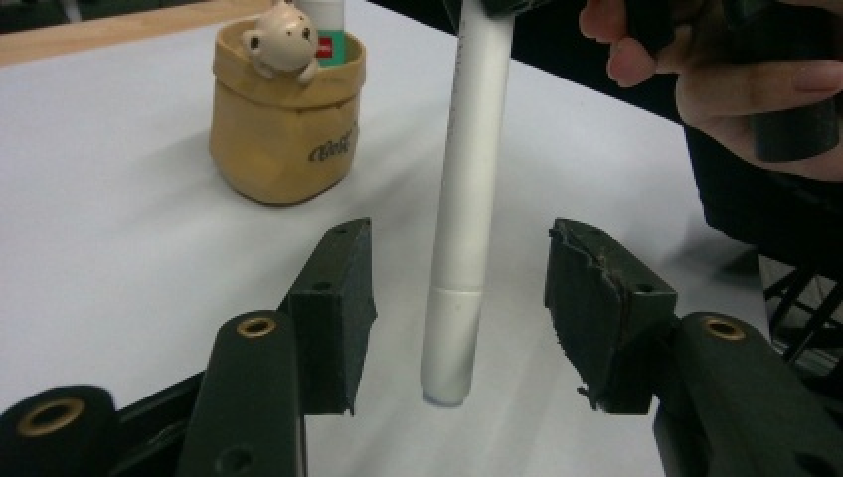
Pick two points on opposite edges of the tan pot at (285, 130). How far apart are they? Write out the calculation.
Real size ≈ 7.3 cm
Edge pixels: (214, 106), (356, 122)
Apparent size = √((356 - 214)² + (122 - 106)²) = 143 px
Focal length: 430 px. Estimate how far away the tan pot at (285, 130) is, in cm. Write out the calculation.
Depth = focal length × real size / apparent size = 430 × 7.3 / 143 = 22.0 cm
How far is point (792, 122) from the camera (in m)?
0.159
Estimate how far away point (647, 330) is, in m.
0.073
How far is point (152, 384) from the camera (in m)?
0.158
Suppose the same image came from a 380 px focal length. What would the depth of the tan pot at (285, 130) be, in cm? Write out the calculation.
Depth = focal length × real size / apparent size = 380 × 7.3 / 143 = 19.4 cm
